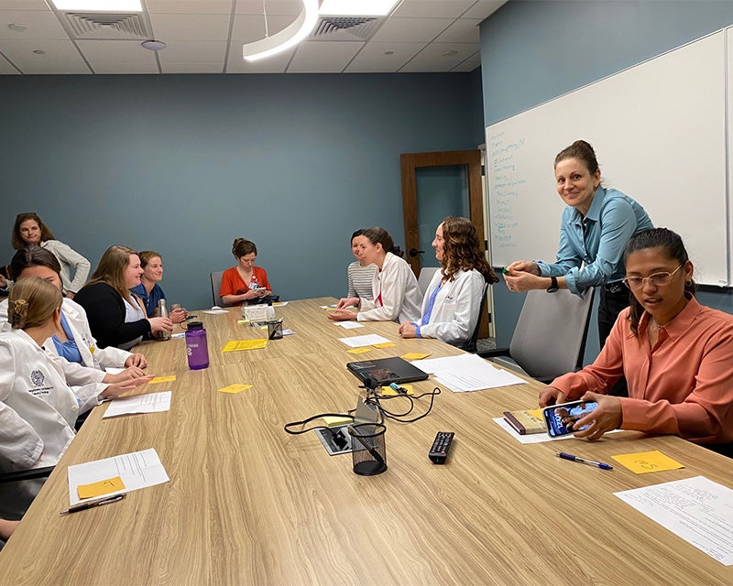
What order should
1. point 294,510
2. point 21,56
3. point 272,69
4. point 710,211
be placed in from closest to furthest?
point 294,510, point 710,211, point 21,56, point 272,69

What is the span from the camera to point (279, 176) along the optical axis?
6.15 m

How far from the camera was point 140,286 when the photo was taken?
4.20 m

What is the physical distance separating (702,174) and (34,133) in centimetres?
564

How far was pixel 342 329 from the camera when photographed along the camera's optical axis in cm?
338

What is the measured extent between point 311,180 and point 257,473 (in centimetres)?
518

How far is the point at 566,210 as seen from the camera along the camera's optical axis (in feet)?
9.37

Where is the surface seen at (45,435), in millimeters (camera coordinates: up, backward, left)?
(-475, -1889, 1071)

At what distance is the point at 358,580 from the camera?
0.92 m

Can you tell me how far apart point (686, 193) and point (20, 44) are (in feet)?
16.2

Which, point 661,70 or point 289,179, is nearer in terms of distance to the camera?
point 661,70

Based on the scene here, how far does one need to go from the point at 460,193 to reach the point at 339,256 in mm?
1599

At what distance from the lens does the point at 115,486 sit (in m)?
1.34

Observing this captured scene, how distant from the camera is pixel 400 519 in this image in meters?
1.10

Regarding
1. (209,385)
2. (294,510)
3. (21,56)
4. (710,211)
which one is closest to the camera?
(294,510)

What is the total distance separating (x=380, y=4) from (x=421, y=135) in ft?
7.88

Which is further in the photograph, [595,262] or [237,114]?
[237,114]

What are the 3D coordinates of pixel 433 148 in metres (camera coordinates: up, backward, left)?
(1.67, -6.54, -0.78)

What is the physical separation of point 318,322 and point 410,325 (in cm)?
96

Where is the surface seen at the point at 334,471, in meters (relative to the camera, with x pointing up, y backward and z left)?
(-0.42, -1.34, 0.08)

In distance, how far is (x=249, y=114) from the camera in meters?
6.02

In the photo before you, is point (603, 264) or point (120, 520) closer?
point (120, 520)

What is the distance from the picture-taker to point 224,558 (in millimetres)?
1014
